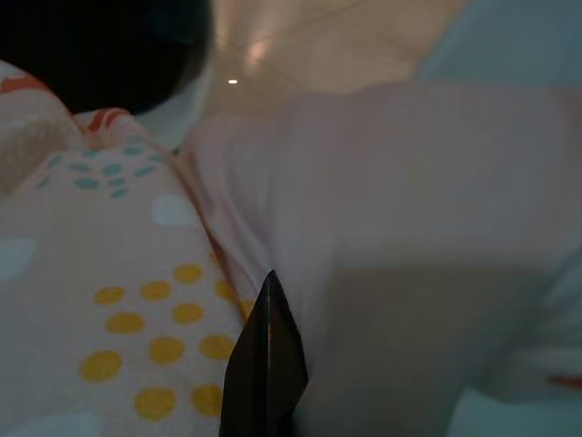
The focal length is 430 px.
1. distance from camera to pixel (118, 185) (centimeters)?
Pixel (118, 185) sits about 13.6 centimeters away.
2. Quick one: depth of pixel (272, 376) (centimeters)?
7.3 centimeters from the camera.
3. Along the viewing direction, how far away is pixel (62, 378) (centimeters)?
Roughly 8.2 centimeters.
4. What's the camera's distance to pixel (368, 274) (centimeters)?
Depth: 7.6 centimeters.
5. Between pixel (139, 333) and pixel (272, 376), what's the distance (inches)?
About 1.4 inches.
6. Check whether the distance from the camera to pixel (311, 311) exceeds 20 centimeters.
nope
